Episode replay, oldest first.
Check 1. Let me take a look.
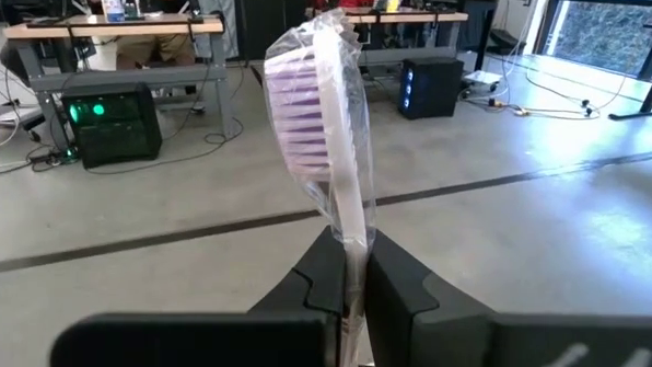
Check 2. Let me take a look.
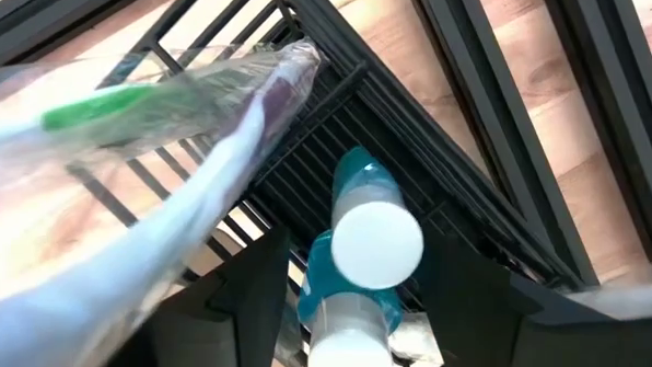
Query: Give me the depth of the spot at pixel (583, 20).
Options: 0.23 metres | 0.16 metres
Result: 0.16 metres
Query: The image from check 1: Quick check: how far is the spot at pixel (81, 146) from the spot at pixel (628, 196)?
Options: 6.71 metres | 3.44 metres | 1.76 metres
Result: 3.44 metres
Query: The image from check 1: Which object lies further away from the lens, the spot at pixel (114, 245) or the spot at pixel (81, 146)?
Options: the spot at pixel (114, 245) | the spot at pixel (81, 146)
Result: the spot at pixel (81, 146)
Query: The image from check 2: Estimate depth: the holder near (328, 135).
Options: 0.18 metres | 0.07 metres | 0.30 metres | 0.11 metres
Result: 0.18 metres
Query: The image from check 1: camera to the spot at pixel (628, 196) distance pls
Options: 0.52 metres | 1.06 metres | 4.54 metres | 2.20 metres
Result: 2.20 metres
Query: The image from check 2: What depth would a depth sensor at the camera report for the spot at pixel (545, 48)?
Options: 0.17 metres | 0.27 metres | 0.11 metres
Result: 0.17 metres
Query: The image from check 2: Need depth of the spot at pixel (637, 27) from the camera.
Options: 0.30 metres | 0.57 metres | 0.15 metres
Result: 0.15 metres
